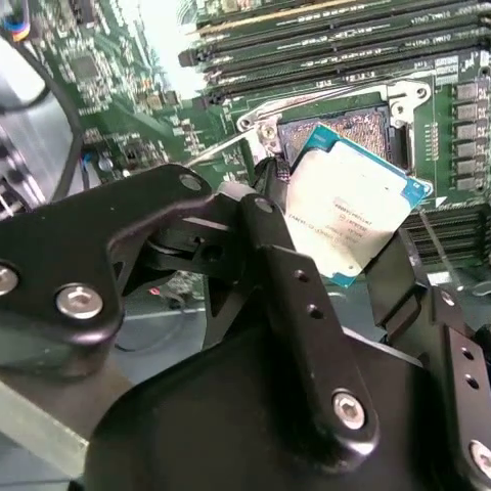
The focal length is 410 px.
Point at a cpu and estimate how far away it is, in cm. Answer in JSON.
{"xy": [358, 199], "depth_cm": 14.6}
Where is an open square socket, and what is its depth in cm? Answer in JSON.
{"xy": [343, 125], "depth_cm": 21.7}
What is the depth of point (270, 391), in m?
0.069
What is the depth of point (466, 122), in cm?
21.4
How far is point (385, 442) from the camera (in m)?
0.070
